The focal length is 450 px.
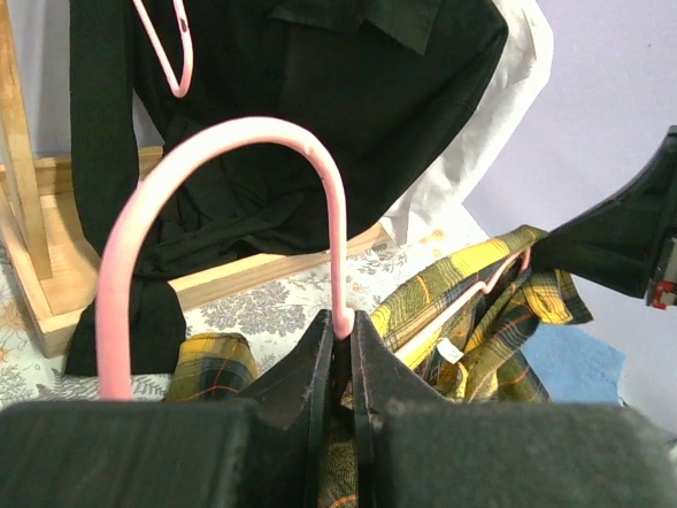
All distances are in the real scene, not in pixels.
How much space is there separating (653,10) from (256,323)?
71.2cm

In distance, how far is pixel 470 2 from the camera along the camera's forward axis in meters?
0.390

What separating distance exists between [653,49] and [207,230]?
0.684 meters

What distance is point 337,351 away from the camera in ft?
0.400

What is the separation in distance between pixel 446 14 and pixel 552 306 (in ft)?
0.894

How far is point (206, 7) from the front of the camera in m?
0.475

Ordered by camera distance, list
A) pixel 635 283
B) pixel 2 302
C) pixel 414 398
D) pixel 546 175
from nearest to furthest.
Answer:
pixel 414 398, pixel 635 283, pixel 2 302, pixel 546 175

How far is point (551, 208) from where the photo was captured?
0.805m

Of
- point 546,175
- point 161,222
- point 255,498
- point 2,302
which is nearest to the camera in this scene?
point 255,498

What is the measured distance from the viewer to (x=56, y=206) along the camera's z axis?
1.843 ft

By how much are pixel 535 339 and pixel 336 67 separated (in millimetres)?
489

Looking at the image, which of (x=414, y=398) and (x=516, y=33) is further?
(x=516, y=33)

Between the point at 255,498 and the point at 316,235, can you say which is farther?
the point at 316,235

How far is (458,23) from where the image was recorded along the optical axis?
0.400 metres

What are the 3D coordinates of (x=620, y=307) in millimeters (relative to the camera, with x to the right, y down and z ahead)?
(474, 90, 729)

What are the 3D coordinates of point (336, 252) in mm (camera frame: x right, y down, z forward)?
(0, 0, 109)

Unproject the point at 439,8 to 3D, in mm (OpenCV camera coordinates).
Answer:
(89, -216, 392)

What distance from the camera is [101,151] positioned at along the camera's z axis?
50.0 centimetres

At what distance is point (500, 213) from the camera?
35.20 inches

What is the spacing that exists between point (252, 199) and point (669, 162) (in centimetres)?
51.1

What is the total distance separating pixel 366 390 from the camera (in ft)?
0.268

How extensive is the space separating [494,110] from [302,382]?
552 mm

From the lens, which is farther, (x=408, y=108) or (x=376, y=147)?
(x=376, y=147)
